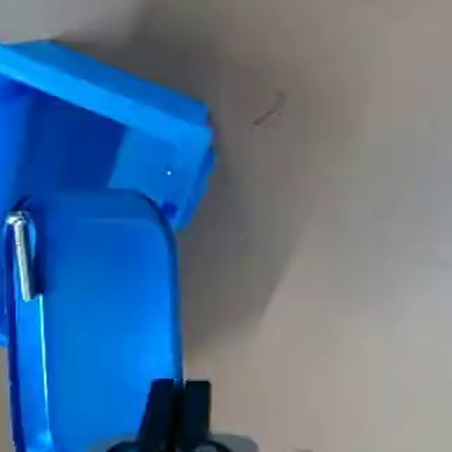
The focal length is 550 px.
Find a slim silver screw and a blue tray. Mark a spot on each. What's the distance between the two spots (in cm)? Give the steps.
Slim silver screw: pixel (17, 219), depth ≈ 16.6 cm
Blue tray: pixel (95, 336), depth ≈ 17.0 cm
Difference in the image plane ≈ 4.3 cm
Depth difference = 17.0 - 16.6 = 0.4 cm
Total distance = √(difference in the image plane² + depth difference²) = √(4.3² + 0.4²) = 4.3 cm
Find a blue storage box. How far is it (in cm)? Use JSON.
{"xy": [36, 120], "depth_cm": 28.4}
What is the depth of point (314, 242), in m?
0.290
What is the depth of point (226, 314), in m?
0.315
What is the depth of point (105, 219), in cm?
16.8
